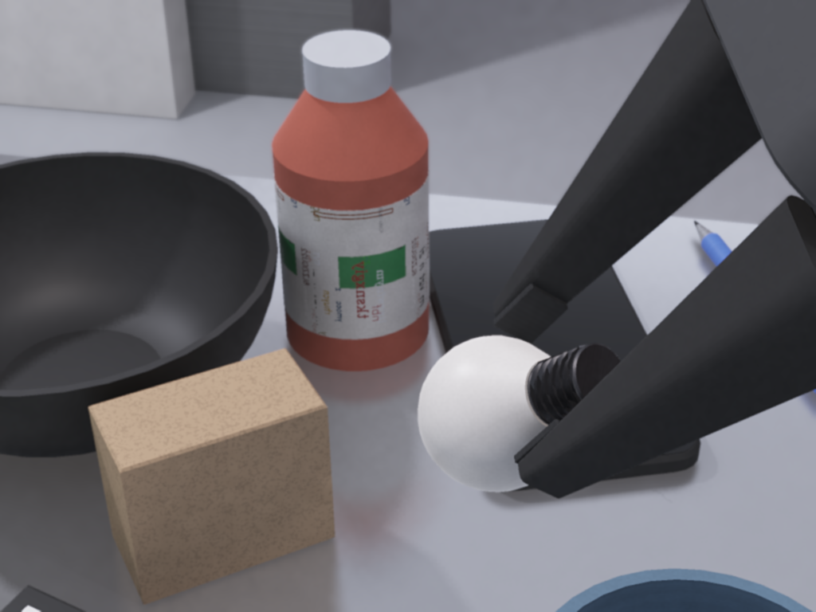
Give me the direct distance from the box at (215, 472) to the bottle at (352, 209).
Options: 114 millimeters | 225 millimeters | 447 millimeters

114 millimeters

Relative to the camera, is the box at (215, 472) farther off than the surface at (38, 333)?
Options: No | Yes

No

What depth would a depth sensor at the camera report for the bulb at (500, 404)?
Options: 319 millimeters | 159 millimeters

319 millimeters

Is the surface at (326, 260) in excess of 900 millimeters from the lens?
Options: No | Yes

No

